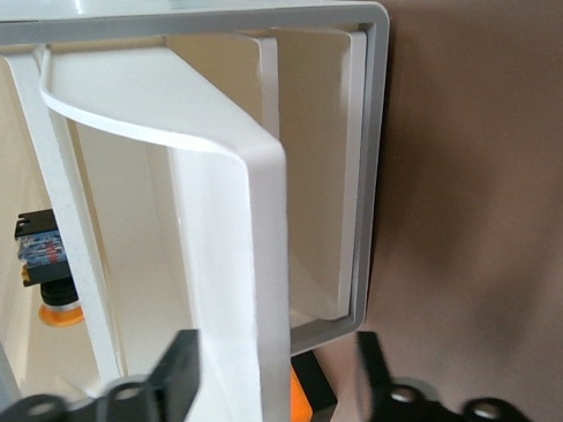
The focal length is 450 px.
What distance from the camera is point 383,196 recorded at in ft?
1.154

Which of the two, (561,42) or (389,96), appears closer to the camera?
(561,42)

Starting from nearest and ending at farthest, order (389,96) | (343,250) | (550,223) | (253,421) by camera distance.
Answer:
(253,421)
(550,223)
(389,96)
(343,250)

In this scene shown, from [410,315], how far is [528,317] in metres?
0.115

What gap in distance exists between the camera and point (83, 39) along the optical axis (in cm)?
22.6

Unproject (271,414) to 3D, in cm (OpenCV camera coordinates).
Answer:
(-0.3, 7.4, 16.4)

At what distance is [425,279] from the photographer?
32.3 centimetres

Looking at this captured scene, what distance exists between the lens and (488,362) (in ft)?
0.912

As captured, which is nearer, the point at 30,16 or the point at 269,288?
the point at 269,288

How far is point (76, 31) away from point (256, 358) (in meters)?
0.182

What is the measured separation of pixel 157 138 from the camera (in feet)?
0.454

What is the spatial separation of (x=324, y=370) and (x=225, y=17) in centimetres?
41.5

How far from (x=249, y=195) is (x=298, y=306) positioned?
0.326m

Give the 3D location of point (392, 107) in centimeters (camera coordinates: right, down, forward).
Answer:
(8.1, -7.5, 32.0)

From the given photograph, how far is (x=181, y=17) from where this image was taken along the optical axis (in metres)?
0.240

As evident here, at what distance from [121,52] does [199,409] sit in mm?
221

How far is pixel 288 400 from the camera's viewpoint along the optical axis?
16.5cm

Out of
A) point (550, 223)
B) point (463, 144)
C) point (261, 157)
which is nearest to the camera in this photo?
point (261, 157)

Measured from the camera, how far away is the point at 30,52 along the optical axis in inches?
8.77

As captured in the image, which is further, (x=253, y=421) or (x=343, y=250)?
(x=343, y=250)

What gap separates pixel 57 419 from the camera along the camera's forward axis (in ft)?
0.363

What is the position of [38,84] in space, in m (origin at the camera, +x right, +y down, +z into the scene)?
(-0.123, -0.064, 0.230)

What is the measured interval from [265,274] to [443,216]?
0.189 meters
